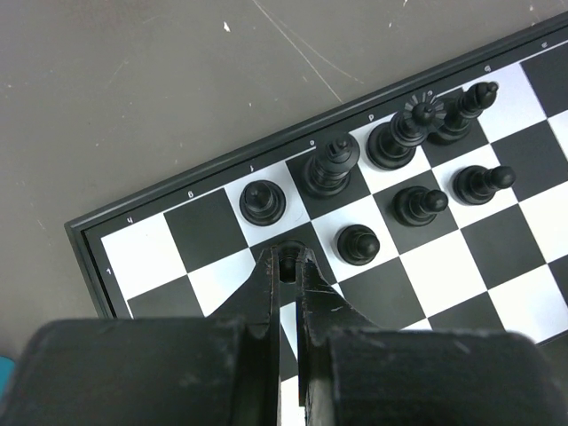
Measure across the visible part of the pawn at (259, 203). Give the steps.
Physical size ≈ 2.3 cm
Opposite edges: (240, 203), (285, 203)
Size in pixels = 285 - 240 = 45 px
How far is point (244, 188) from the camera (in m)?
0.18
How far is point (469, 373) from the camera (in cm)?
3.1
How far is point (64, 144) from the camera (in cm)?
20.9
